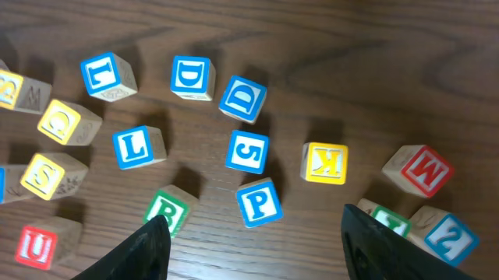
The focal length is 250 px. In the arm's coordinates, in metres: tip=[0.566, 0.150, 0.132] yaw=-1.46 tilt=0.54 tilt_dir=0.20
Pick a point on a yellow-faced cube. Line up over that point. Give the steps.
Yellow-faced cube: at (324, 159)
Where the gripper would land: (253, 197)
Offset right in the picture ≈ 0.055 m
Offset up in the picture ≈ 0.030 m
Picture right, in the arm's axes = (cos(yaw), sin(yaw)) = (cos(-1.46), sin(-1.46)) = (0.111, -0.994)
Picture up, in the arm's axes = (-sin(yaw), cos(yaw)) = (0.994, 0.111)
Move = offset right × picture right + offset up × picture up = 0.055 × (0.111, -0.994) + 0.030 × (0.994, 0.111) = (0.036, -0.051) m
Target = tip + move = (0.566, 0.150) + (0.036, -0.051) = (0.602, 0.099) m
Distance to move = √(0.036² + (-0.051)²) = 0.062 m
Lined up before the move (within 0.02 m)? 0.062 ≥ 0.02, so no
